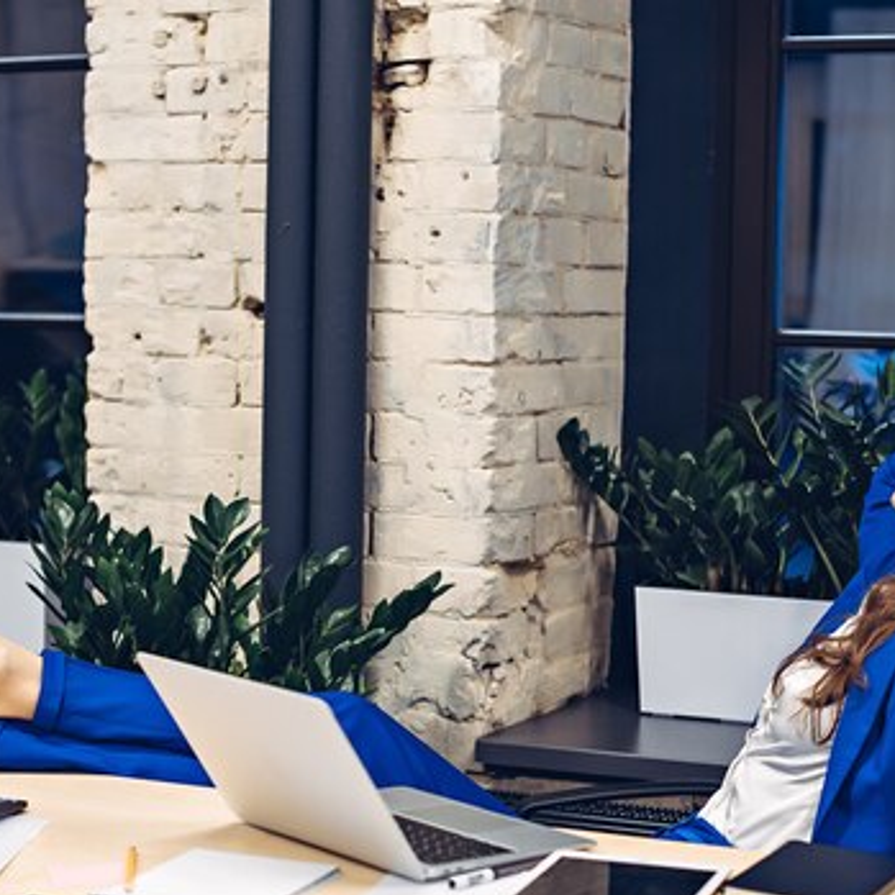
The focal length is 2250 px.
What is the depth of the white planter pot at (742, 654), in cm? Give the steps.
Edges: (634, 592), (828, 608)
Physical span across the view ~ 34.1 cm
Span in pixels = sqrt((828 - 634)**2 + (608 - 592)**2) = 195 px
Distance from the camera = focal length * physical span / span in pixels = 2250 * 34.1 / 195 = 393.5 cm
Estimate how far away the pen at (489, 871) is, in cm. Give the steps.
Edges: (446, 881), (543, 858)
Physical span across the view ~ 11.0 cm
Span in pixels = sqrt((543 - 446)**2 + (881 - 858)**2) = 100 px
Distance from the camera = focal length * physical span / span in pixels = 2250 * 11.0 / 100 = 247.5 cm
